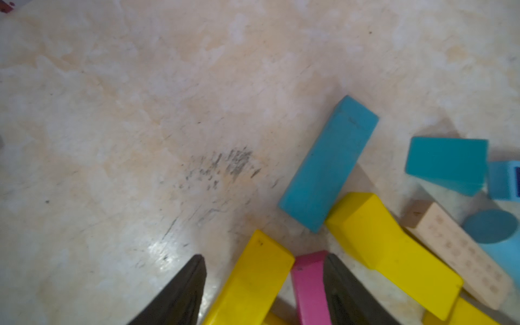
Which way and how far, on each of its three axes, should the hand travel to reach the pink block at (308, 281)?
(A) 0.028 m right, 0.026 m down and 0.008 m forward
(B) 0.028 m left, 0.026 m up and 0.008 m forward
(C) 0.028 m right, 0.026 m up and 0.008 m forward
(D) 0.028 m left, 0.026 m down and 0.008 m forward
A
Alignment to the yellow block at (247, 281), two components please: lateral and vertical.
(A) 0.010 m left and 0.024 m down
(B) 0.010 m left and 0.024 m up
A
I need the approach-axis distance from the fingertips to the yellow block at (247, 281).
0.006 m
